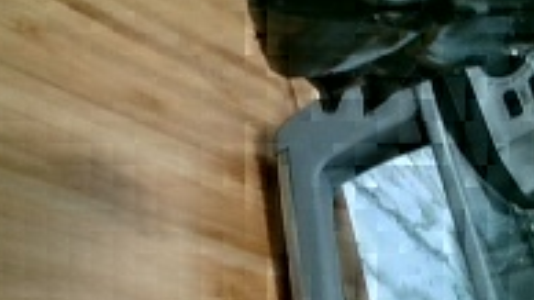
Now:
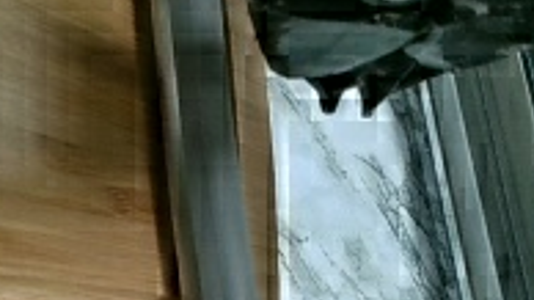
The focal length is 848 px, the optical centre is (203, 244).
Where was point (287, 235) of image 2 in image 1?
out of view
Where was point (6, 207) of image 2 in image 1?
out of view
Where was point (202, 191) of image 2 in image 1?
out of view
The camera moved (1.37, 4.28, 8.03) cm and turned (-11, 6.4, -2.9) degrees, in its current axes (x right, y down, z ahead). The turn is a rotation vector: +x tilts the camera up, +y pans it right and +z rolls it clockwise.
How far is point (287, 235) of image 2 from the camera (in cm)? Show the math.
Same point in image 1: out of view, so can't triangulate
Depth: about 27.1 cm
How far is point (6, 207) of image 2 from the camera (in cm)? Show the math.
Same point in image 1: out of view, so can't triangulate
Depth: about 15.9 cm
